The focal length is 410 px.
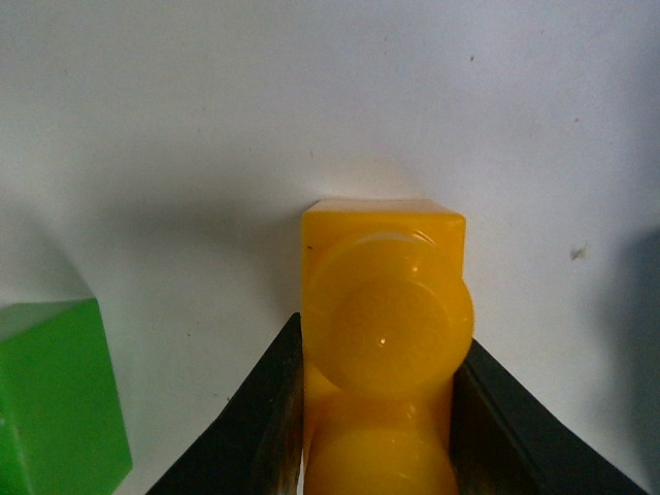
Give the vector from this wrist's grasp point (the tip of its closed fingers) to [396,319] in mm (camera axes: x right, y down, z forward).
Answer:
(1, -8, -33)

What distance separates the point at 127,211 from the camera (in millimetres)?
129

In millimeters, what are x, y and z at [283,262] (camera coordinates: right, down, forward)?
(-14, 3, 125)

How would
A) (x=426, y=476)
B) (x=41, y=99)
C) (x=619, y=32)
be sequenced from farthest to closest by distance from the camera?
(x=41, y=99) → (x=619, y=32) → (x=426, y=476)

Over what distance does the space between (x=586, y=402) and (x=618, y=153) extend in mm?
74

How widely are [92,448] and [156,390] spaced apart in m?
0.024

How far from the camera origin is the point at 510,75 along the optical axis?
10.8 cm

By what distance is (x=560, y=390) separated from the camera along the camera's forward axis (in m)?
0.124

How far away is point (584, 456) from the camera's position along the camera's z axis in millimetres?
61

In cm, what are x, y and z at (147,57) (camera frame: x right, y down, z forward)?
(-5.3, -5.7, 11.8)

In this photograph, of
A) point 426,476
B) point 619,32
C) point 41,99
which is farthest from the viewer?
point 41,99

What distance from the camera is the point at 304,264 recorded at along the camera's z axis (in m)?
0.082

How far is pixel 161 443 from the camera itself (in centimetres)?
14.5

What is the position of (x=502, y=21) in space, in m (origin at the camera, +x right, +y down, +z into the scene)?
(0.045, -0.060, 0.105)

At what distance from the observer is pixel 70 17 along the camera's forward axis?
119 mm

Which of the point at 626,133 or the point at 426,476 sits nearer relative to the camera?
the point at 426,476

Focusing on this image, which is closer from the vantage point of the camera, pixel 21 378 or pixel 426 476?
pixel 426 476

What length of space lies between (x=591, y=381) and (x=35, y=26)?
196 millimetres

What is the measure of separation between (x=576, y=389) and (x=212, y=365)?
114 millimetres

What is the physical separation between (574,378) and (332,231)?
9.4 cm

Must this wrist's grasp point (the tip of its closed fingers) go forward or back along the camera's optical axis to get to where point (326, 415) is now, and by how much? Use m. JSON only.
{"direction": "back", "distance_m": 0.023}

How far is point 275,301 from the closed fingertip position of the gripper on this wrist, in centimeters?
3.8

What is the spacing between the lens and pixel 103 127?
4.88 inches

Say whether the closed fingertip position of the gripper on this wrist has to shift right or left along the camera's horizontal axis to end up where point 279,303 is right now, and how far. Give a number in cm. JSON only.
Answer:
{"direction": "left", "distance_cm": 2.6}

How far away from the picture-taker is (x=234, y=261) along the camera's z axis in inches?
5.00

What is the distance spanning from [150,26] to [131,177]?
1.73 inches

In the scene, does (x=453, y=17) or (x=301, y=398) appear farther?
(x=453, y=17)
